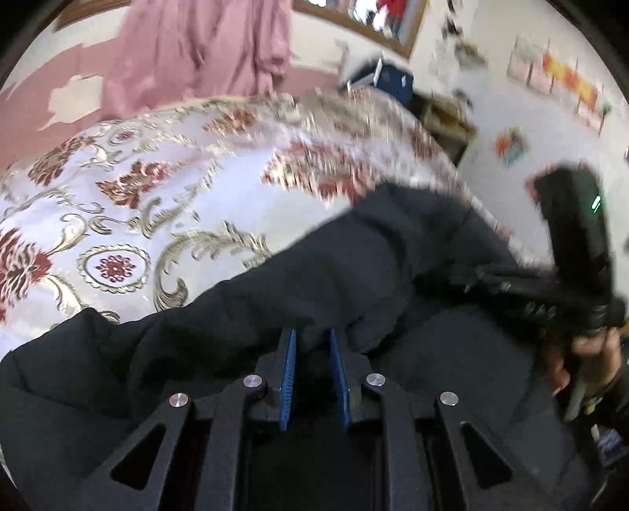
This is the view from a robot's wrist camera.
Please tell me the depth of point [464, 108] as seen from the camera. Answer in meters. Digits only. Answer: 1.309
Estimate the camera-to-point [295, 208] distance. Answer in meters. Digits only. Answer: 0.218
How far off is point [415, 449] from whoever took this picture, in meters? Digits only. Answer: 0.045
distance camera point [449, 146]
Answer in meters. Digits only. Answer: 1.663
